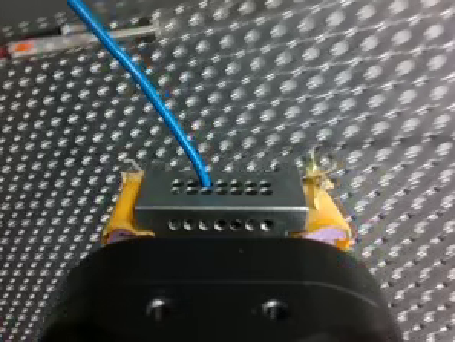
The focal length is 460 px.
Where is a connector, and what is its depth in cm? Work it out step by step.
Position in the image: (221, 213)
Edges: (135, 200), (305, 200)
Apparent size = 305 - 135 = 170 px
Real size ≈ 4.3 cm
Depth = focal length · real size / apparent size = 460 · 4.3 / 170 = 11.6 cm
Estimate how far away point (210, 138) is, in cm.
37.8
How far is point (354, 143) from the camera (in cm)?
34.1
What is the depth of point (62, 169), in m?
0.443
